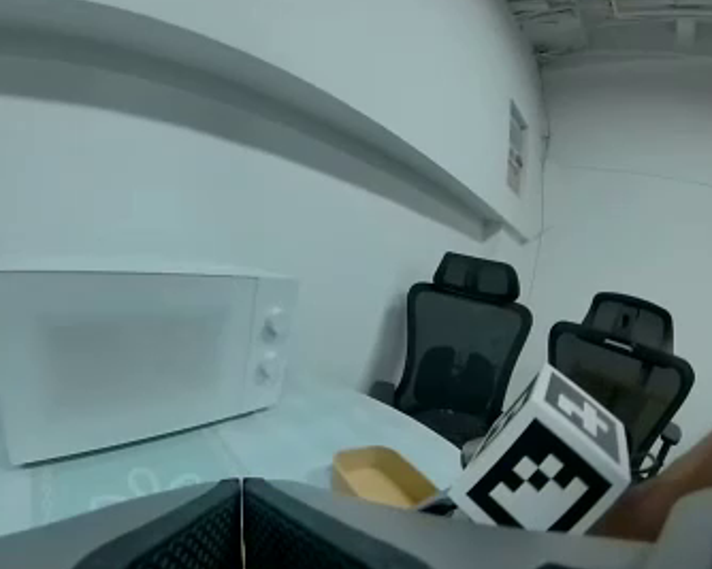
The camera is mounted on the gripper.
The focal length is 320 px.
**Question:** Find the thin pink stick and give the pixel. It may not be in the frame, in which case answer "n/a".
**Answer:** n/a

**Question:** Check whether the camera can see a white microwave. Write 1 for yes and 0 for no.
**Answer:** 1

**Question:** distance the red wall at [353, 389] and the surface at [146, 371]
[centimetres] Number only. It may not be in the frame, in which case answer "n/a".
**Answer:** n/a

